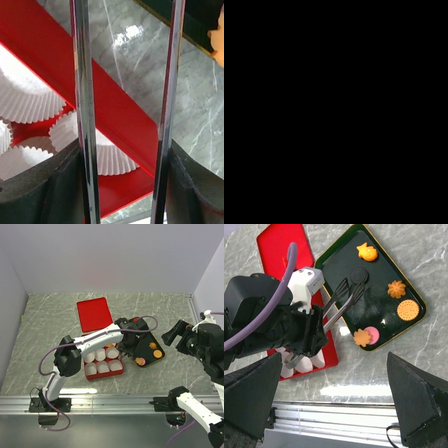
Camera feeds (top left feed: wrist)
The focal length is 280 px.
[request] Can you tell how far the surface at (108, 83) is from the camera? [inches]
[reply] about 8.6 inches
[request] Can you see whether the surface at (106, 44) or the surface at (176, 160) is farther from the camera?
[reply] the surface at (106, 44)
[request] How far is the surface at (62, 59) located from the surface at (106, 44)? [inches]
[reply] about 1.7 inches
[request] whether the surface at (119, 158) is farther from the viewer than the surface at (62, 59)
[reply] yes
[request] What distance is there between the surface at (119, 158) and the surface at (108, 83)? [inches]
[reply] about 3.0 inches
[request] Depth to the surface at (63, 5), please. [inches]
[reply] about 7.9 inches
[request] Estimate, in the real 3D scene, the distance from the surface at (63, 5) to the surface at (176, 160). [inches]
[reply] about 5.7 inches
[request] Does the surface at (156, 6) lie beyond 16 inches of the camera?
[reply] no
